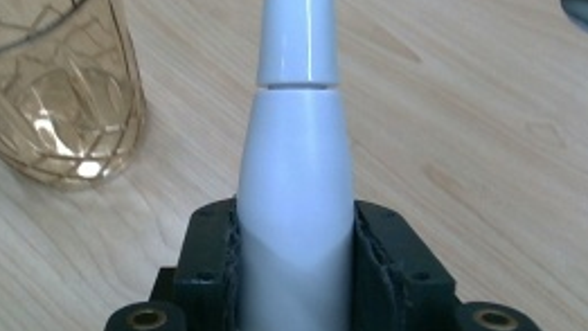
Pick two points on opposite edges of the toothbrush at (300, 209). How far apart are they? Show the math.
True size: about 2.2 cm
Edges: (237, 209), (352, 209)
Apparent size = 352 - 237 = 115 px
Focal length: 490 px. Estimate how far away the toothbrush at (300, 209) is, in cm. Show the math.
Distance from the camera = focal length * true size / apparent size = 490 * 2.2 / 115 = 9.4 cm
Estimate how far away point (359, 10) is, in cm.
26.8
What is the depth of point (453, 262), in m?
0.223
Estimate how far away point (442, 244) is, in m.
0.225
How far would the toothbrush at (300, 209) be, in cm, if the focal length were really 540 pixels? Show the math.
Distance from the camera = focal length * true size / apparent size = 540 * 2.2 / 115 = 10.3 cm
